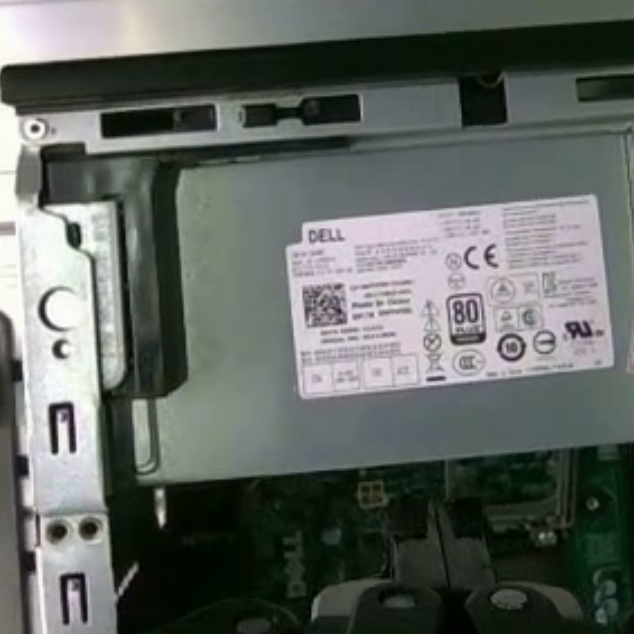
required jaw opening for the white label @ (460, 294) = 4.2 cm
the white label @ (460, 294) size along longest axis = 7.6 cm
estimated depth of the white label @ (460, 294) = 21.6 cm
